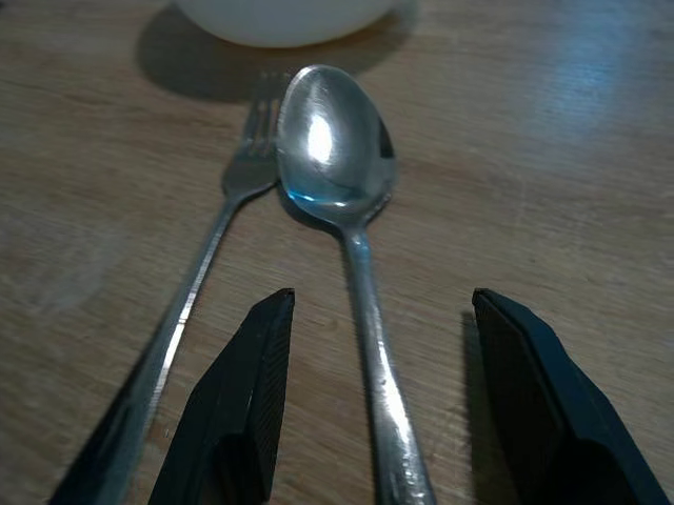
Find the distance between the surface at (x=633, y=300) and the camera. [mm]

106 mm

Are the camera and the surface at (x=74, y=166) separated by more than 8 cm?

Yes

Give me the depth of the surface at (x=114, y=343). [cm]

11.0 cm

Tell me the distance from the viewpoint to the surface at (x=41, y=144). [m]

0.168 m

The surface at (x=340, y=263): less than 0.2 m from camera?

Yes

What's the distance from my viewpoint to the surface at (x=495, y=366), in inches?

3.6 in

